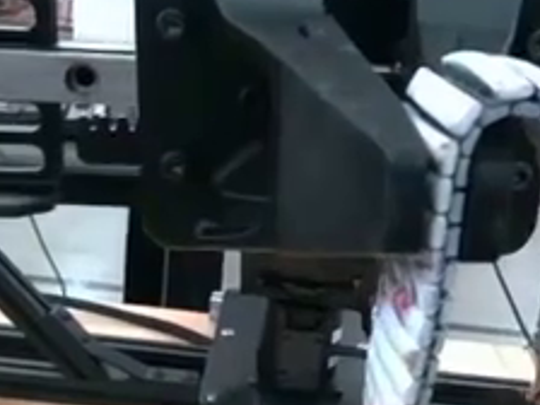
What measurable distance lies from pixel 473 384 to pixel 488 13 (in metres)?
0.48

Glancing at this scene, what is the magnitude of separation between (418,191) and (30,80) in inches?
3.82

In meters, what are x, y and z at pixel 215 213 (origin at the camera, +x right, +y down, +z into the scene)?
(-0.010, 0.002, 0.146)

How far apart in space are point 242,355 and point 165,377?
60 millimetres

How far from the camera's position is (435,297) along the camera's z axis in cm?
8.9

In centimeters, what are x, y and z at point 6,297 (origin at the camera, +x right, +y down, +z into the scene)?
(-17.0, 6.2, 50.8)

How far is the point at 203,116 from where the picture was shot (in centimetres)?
14.4

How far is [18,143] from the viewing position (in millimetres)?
170

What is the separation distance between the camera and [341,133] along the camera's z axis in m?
0.09

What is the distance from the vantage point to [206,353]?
1.894 ft

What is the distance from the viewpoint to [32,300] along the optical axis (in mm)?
514

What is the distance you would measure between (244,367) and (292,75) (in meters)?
0.46

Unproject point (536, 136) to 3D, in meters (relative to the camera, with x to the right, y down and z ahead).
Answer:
(0.032, -0.008, 0.093)

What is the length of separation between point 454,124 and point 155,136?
0.235 feet

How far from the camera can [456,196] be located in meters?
0.09

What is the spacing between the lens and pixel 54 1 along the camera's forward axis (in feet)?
0.54

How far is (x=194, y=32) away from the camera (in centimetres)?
14.0
